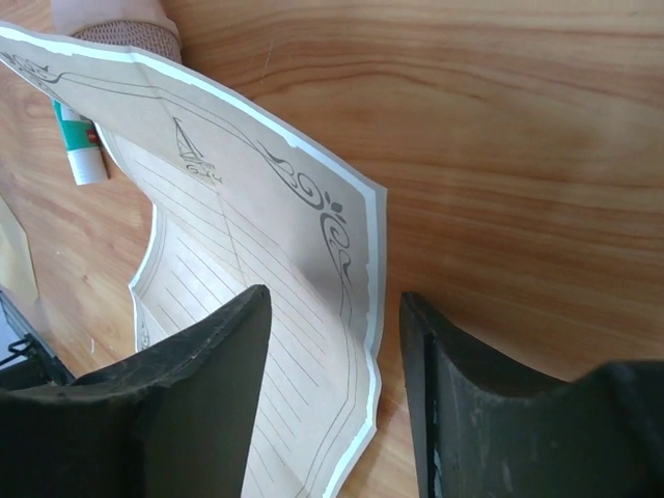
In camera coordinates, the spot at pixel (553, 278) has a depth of 114 millimeters.
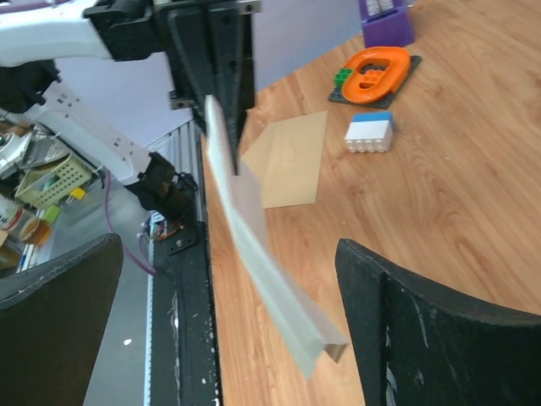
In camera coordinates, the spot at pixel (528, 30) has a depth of 614 millimeters.
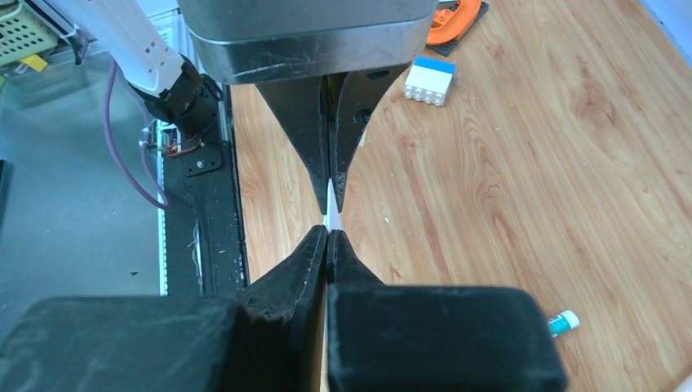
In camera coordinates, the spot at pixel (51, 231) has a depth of 583 millimeters.
